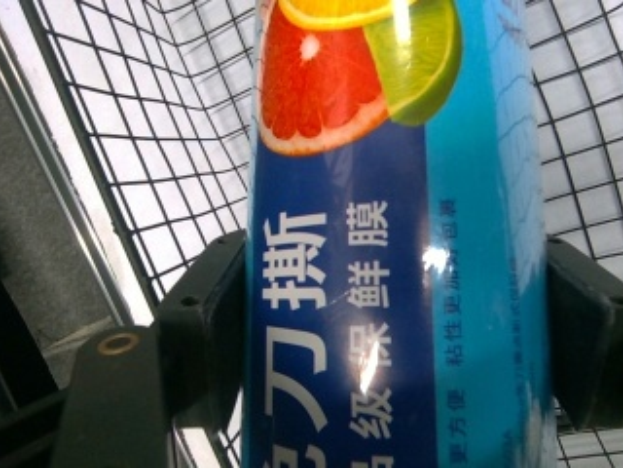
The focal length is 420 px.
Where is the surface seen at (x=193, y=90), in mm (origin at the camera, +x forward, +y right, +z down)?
(174, -47, -58)

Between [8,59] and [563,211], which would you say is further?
[8,59]

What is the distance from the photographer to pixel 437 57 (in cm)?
5.5

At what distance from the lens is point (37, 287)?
108.2 cm

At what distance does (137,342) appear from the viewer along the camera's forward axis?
0.225 ft

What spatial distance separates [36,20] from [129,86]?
0.149ft

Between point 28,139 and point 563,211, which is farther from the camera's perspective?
point 28,139

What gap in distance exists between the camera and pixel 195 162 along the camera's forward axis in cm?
16.9

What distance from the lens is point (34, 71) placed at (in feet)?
0.667

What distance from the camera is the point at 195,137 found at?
170mm

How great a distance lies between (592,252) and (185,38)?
0.174m

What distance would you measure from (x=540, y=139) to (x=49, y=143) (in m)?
1.082

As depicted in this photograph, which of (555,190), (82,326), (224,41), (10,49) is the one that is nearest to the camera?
(555,190)

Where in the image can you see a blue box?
(396, 264)

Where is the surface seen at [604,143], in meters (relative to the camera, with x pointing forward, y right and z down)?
(0.132, 0.097, -0.030)

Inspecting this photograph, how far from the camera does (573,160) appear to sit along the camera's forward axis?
0.447ft

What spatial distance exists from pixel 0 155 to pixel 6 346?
440 mm

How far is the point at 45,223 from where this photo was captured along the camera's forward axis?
1032mm
